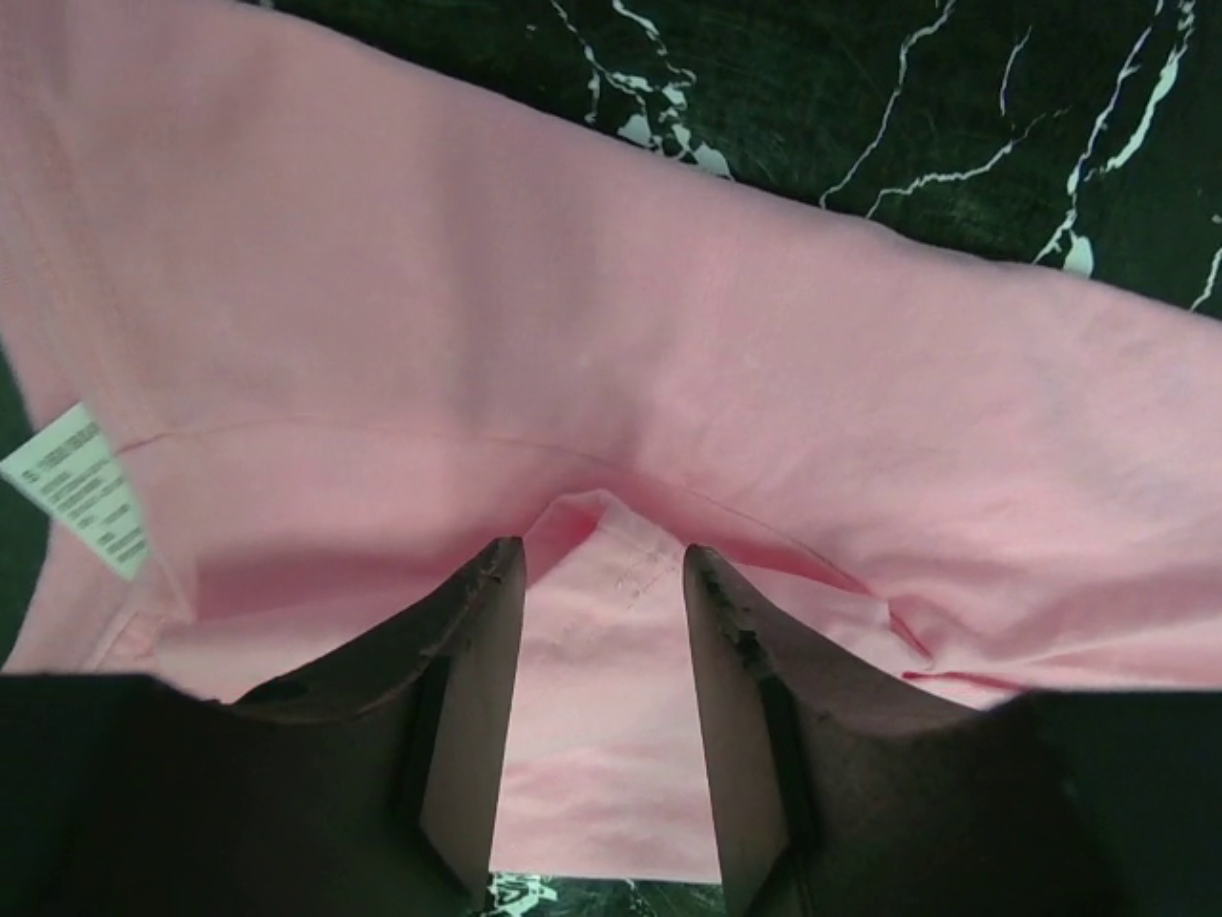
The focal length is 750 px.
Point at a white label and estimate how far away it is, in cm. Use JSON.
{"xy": [77, 488], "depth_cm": 17.0}
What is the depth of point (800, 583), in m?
0.19
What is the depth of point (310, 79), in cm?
13.9
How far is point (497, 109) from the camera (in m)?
0.14
